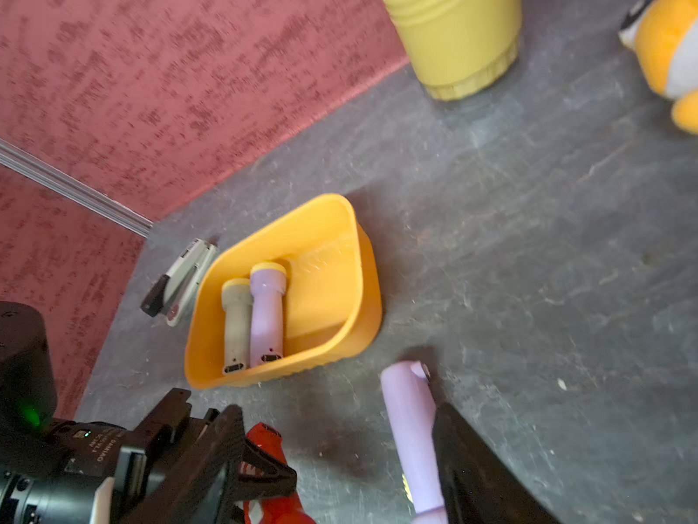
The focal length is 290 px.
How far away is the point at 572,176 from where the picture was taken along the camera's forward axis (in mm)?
259

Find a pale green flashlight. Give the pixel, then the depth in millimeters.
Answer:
(236, 317), 364 millimeters

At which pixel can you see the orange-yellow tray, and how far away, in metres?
(330, 212), 0.334 metres

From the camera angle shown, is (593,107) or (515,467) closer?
(515,467)

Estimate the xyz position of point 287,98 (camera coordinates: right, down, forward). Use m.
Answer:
(-0.114, -0.280, 0.530)

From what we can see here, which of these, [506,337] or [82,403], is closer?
[506,337]

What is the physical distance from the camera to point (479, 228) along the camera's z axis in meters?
0.285

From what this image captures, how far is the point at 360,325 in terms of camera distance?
9.95 inches

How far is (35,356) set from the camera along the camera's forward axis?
152 millimetres

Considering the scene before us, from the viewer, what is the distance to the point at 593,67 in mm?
289

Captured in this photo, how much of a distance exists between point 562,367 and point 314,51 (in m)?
0.503

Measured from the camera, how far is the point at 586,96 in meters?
0.281

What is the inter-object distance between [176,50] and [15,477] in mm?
534

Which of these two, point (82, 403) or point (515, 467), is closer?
point (515, 467)

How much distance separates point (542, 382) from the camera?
214mm

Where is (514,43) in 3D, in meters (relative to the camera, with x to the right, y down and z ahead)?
(0.163, -0.201, 0.296)

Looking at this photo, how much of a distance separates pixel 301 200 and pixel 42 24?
1.540ft

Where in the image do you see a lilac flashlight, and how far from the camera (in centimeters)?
(267,312), 34.2 centimeters

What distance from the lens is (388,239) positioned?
1.103ft

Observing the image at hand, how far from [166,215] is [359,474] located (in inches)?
30.48
